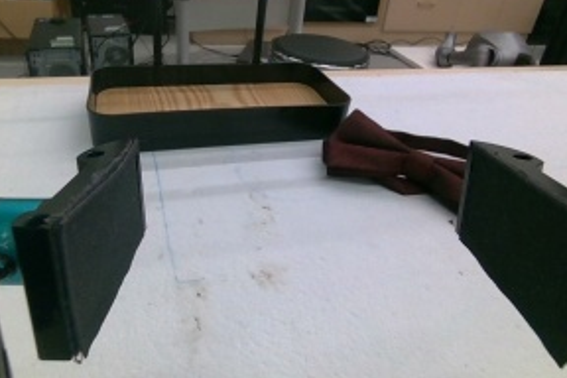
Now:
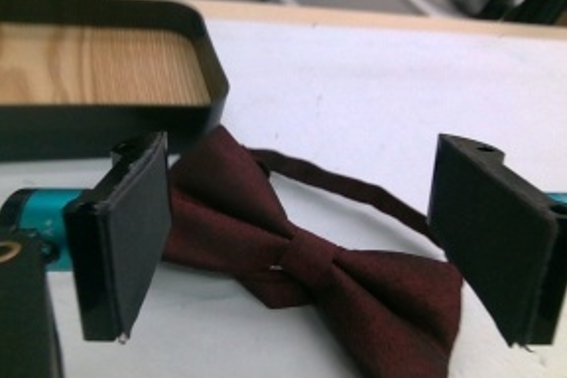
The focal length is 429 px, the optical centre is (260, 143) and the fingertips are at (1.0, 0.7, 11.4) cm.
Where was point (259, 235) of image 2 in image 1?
[392, 153]
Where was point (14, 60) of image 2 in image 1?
[221, 99]
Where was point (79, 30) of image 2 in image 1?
[246, 85]
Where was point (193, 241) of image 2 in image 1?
[356, 158]
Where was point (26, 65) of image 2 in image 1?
[228, 101]
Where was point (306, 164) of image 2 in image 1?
[402, 134]
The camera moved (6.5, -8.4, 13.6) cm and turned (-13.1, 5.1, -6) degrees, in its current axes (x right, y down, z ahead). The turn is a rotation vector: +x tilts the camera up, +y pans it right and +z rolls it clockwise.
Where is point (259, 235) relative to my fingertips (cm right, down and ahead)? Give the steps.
In image 1: (392, 153)
Lens distortion: small
Without the rotation = (392, 153) rotated by (13.1, -5.1, 6) degrees = (356, 67)
Parallax in y = 67 - 235 = -168 px
Pixels from centre = 67 - 143 = -76 px
Depth = (focal length * move down - pixels from centre * move ahead) / parallax = (429 * (-8.4) - (-76) * 13.6) / (-168) = (-3603.6 - (-1033.6)) / (-168) = -2570 / (-168) = 15.3 cm
Right of the camera = (x - centre x) * depth / focal length = (259 - 260) * 15.3 / 429 = 0.0 cm
Down from the camera = (y - centre y) * depth / focal length = (235 - 143) * 15.3 / 429 = 3.3 cm
Offset = (right, down, depth) - fingertips = (0.0, 3.3, 15.3) - (1.0, 0.7, 11.4) = (-1.0, 2.6, 3.9) cm
Between the fingers? no
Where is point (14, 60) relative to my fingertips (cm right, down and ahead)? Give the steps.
In image 1: (221, 99)
Lens distortion: small
Without the rotation = (221, 99) rotated by (13.1, -5.1, 6) degrees = (189, -12)
Parallax in x = 189 - 14 = 175 px
Pixels from centre = 189 - 260 = -71 px
Depth = (focal length * move right - pixels from centre * move ahead) / parallax = (429 * 6.5 - (-71) * 13.6) / 175 = (2788.5 - (-965.6)) / 175 = 3754.1 / 175 = 21.5 cm
Right of the camera = (x - centre x) * depth / focal length = (14 - 260) * 21.5 / 429 = -12.3 cm
Down from the camera = (y - centre y) * depth / focal length = (60 - 143) * 21.5 / 429 = -4.2 cm
Offset = (right, down, depth) - fingertips = (-12.3, -4.2, 21.5) - (1.0, 0.7, 11.4) = (-13.3, -4.9, 10.1) cm
Between the fingers? no
